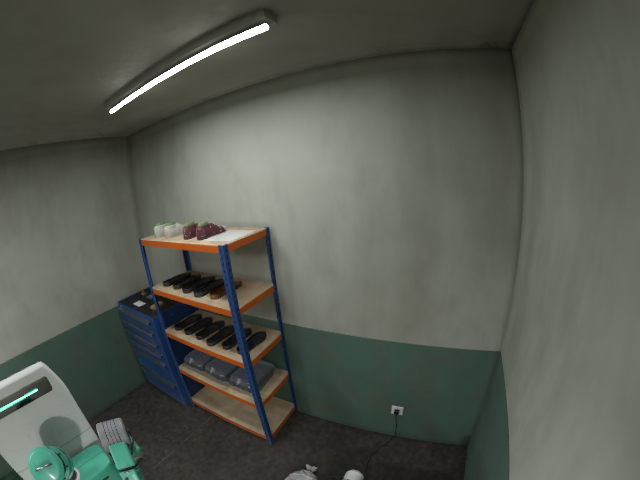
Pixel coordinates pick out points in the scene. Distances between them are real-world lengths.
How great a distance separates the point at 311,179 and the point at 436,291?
90.6 cm

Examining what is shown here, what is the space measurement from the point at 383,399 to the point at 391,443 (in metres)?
0.426

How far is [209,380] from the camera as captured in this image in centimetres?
194.0

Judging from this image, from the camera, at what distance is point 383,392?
68.37 inches

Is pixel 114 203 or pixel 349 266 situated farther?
pixel 114 203

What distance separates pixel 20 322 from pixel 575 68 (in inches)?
131.09

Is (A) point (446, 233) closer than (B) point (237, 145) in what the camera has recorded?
Yes

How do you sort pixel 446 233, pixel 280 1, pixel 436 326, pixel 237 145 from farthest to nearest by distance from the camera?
pixel 237 145, pixel 436 326, pixel 446 233, pixel 280 1

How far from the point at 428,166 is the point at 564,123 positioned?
0.738 metres

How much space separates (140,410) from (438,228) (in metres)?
2.922

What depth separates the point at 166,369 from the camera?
6.910ft

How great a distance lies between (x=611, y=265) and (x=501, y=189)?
0.879 metres

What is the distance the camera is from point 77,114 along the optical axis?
3.998 feet

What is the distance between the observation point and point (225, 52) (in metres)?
1.025

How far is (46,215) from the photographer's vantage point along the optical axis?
5.233ft

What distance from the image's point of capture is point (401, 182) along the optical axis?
4.467 feet

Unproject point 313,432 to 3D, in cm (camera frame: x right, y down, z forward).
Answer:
(-5.1, 151.4, 192.6)

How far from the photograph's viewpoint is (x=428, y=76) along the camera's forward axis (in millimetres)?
1157

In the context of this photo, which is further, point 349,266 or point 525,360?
point 349,266

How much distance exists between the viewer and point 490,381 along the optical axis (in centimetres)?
138.9

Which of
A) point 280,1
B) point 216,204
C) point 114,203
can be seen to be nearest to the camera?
point 280,1

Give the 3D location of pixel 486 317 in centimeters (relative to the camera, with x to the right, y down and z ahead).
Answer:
(88.9, 41.4, 132.9)

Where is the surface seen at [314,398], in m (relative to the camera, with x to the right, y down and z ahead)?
(-0.043, 1.242, 2.032)
